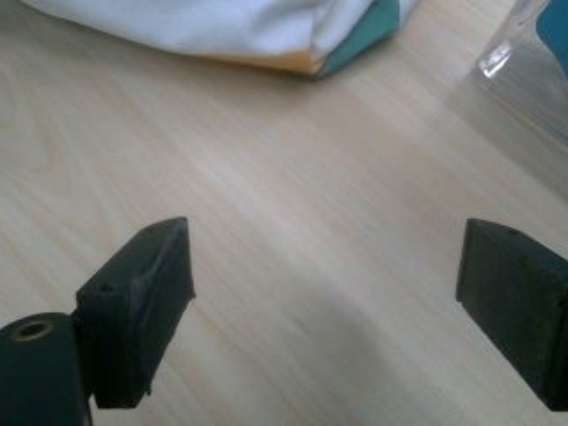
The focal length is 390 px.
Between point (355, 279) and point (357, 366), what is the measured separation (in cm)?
3.2

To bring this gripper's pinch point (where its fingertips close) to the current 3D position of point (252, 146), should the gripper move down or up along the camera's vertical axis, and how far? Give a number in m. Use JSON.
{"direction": "up", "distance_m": 0.036}

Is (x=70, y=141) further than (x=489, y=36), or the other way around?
(x=489, y=36)

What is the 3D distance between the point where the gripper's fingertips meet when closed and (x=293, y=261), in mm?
41

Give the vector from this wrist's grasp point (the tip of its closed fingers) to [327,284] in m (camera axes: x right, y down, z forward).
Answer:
(0.007, 0.021, 0.036)

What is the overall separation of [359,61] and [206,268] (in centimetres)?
12.7

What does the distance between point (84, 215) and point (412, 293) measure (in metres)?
0.133

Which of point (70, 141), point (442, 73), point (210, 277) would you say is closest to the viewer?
point (210, 277)

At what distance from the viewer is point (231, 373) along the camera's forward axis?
0.438ft

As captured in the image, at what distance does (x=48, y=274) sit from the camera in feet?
0.472

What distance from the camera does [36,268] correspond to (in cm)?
14.4

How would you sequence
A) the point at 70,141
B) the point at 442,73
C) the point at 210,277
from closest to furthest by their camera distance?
the point at 210,277 < the point at 70,141 < the point at 442,73

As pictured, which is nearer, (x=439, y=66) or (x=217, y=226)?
(x=217, y=226)

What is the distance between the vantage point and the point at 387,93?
0.613 ft

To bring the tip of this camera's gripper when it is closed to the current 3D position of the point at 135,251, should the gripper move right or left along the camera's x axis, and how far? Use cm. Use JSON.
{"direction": "left", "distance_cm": 4.0}

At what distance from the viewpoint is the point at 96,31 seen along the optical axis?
191mm

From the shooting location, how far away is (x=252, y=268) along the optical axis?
14.9 centimetres

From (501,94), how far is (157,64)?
170mm

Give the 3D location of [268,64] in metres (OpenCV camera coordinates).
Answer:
(-0.006, -0.065, 0.168)

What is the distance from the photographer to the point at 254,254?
151 millimetres

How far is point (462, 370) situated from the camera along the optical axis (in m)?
0.138

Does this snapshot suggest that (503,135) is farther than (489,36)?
No

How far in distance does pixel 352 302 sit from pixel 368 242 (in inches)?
1.01

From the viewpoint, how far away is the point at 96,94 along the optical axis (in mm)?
176

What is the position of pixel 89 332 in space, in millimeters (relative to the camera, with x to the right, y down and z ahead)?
(-32, 20, 64)

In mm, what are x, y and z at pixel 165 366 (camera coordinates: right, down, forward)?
(-41, 53, 133)
